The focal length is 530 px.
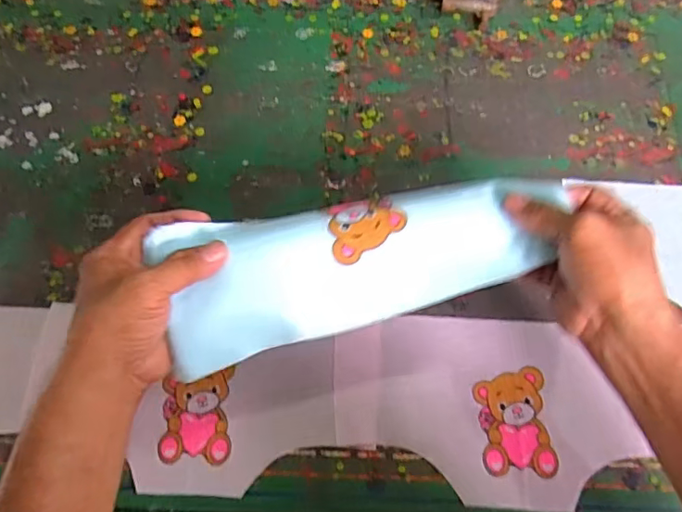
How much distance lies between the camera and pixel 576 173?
548 mm

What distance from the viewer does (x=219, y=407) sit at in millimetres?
457

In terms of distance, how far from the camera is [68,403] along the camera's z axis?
0.325 meters

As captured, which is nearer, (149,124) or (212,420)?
(212,420)

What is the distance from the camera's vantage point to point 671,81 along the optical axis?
23.70 inches

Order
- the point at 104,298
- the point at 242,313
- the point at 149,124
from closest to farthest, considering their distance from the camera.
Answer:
the point at 104,298 → the point at 242,313 → the point at 149,124

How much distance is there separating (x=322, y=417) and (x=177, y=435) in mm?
122

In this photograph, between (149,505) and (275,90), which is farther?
(275,90)

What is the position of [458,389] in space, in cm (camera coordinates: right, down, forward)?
(10.1, 11.4, 46.0)

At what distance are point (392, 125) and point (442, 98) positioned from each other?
0.219 ft

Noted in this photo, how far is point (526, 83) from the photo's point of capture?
0.596 metres

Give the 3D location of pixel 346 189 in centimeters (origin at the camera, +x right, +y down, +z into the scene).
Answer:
(0.5, -6.7, 54.2)

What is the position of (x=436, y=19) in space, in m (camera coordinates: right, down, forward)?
(0.115, -0.283, 0.640)

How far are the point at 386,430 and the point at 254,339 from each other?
0.148 m

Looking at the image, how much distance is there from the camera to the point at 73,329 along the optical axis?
341mm

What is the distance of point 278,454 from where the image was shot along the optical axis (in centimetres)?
44.3

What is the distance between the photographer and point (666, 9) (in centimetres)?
65.0

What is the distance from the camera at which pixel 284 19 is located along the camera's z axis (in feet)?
2.119

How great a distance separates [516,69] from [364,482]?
0.466m

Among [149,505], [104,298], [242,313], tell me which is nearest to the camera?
[104,298]

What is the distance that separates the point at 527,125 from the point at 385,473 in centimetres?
38.2

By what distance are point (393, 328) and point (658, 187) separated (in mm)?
307

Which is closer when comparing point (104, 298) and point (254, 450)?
point (104, 298)
